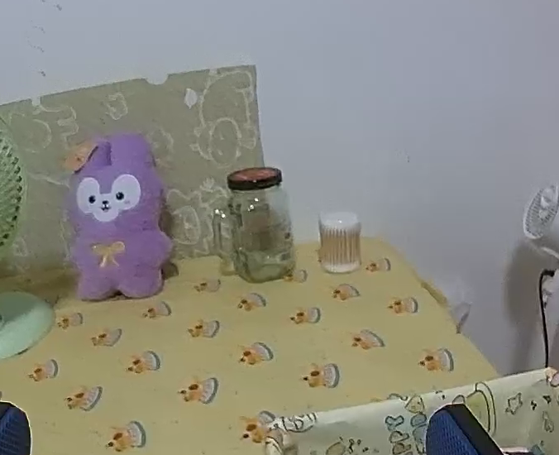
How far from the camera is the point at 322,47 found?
0.70 metres

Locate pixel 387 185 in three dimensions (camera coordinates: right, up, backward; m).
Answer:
(0.167, 0.065, -0.779)

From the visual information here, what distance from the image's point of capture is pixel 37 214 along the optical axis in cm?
70.5

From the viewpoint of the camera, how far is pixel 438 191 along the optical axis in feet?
2.61

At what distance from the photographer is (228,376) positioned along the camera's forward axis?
47.6 cm

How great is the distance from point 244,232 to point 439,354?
0.29 meters

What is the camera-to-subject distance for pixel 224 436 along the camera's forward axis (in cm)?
39.5

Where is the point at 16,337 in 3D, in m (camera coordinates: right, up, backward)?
(-0.315, -0.129, -0.546)

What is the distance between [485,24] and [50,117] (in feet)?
2.21

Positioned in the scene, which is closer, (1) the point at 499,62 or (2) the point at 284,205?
(2) the point at 284,205

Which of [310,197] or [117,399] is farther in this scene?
[310,197]

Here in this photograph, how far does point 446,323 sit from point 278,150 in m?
0.35

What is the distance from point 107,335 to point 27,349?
0.331 ft

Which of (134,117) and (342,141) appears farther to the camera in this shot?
(342,141)

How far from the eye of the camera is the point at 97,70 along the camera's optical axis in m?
0.66

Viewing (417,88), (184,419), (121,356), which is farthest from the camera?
(417,88)

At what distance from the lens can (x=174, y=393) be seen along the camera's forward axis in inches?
17.94

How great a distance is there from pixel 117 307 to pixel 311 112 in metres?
0.38

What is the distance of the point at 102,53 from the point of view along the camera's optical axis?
0.65 metres

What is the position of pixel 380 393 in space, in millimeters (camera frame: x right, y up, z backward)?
(93, -146, -433)

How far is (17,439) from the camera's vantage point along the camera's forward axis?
3.67 inches

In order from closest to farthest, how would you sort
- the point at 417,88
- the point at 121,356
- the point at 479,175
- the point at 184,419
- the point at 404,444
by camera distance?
the point at 404,444
the point at 184,419
the point at 121,356
the point at 417,88
the point at 479,175

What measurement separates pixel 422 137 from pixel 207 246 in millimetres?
372
